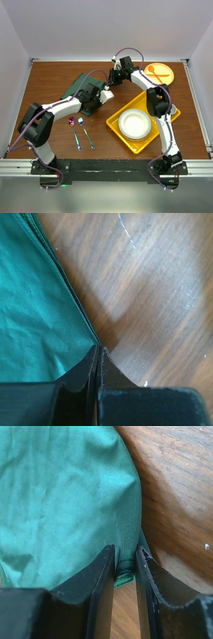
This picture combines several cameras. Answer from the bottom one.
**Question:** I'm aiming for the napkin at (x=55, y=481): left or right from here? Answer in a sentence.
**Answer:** With respect to the fingers, the napkin at (x=55, y=481) is located on the left.

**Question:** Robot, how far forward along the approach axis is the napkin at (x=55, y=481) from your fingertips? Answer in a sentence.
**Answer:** Looking down the gripper's axis, the fingertips are behind the napkin at (x=55, y=481) by 83 millimeters.

